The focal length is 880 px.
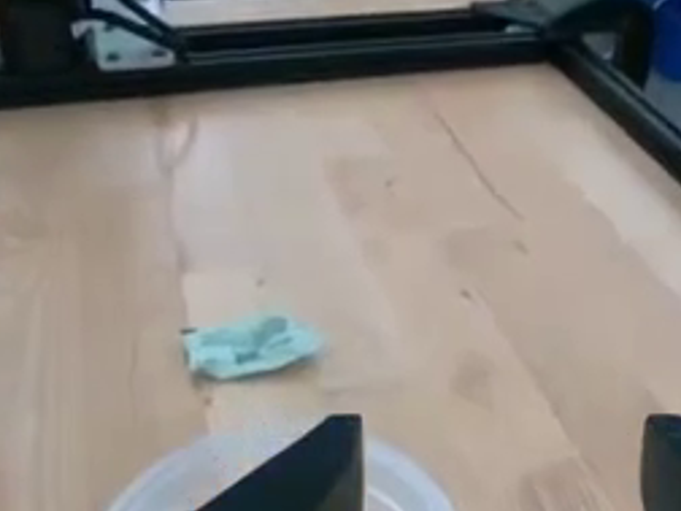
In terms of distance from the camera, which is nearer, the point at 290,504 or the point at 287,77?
the point at 290,504

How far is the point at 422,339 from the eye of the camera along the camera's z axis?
0.399 meters

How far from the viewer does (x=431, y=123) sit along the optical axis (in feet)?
1.901

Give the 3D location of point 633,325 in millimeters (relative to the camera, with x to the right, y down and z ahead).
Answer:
(141, 34, 407)

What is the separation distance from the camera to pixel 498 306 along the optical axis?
0.418m

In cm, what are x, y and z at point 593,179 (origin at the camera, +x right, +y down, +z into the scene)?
(15.4, -4.6, 52.0)

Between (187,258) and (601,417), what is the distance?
21.9cm

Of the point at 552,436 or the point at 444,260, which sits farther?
the point at 444,260

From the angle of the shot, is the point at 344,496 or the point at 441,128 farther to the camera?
the point at 441,128

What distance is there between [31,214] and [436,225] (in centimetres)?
21.8

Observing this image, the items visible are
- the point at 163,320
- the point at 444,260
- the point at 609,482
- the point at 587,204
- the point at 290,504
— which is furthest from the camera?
the point at 587,204

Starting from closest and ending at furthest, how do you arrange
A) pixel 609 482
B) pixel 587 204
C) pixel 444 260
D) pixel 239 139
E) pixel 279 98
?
pixel 609 482 → pixel 444 260 → pixel 587 204 → pixel 239 139 → pixel 279 98

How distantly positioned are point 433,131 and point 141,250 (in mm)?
213

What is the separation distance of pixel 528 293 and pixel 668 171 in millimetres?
165

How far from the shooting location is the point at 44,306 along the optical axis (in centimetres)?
41.8

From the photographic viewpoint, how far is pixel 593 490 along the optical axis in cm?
32.5

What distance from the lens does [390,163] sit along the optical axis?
53.4 cm

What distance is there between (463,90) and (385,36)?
0.271ft

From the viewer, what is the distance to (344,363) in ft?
1.265

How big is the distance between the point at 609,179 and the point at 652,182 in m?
0.026

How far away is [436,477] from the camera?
33.3 cm

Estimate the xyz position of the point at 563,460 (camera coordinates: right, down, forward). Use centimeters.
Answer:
(8.9, 8.2, 33.8)

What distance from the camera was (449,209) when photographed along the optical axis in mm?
493
